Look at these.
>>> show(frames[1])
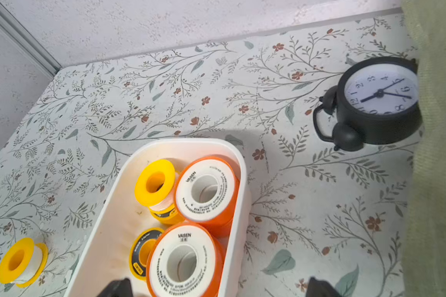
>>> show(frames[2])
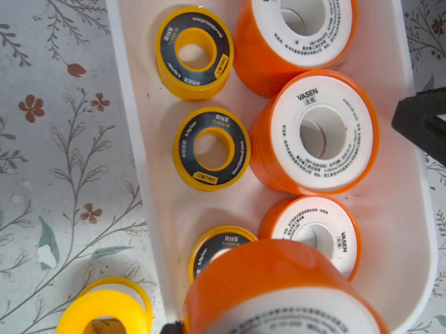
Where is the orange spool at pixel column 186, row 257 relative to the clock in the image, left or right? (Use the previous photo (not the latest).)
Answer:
Left
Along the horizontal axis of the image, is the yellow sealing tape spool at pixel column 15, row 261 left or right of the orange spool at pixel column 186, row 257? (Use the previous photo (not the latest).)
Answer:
Left
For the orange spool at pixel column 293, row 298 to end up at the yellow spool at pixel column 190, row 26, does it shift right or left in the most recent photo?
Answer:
Left
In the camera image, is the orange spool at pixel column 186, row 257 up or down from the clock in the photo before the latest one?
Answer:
Down
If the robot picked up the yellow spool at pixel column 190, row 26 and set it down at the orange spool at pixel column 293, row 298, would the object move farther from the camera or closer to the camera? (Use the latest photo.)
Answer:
Closer
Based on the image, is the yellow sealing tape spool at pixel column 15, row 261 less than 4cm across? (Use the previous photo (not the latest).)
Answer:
No
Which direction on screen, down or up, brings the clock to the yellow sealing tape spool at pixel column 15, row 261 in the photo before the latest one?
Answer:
Down
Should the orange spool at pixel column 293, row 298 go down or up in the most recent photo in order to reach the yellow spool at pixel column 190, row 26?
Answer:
Up
